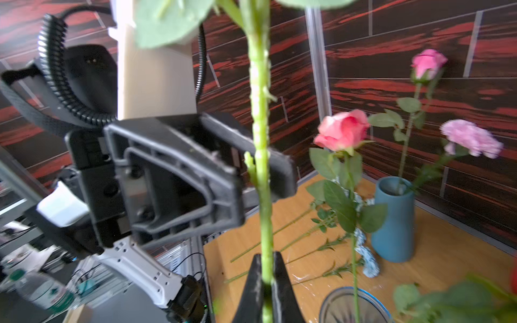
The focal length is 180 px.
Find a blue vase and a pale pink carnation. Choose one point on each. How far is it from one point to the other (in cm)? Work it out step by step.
Blue vase: pixel (394, 218), depth ~ 43.2 cm
Pale pink carnation: pixel (472, 137), depth ~ 27.8 cm
Difference across the image ~ 16.3 cm
Depth difference = 43.2 - 27.8 = 15.4 cm
Total distance = sqrt(difference across the image**2 + depth difference**2) = sqrt(16.3**2 + 15.4**2) = 22.4 cm
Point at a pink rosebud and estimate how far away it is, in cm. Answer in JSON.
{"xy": [428, 63], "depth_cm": 37.0}
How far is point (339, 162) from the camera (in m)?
0.285
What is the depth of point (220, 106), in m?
0.662
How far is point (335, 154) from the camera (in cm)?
27.7
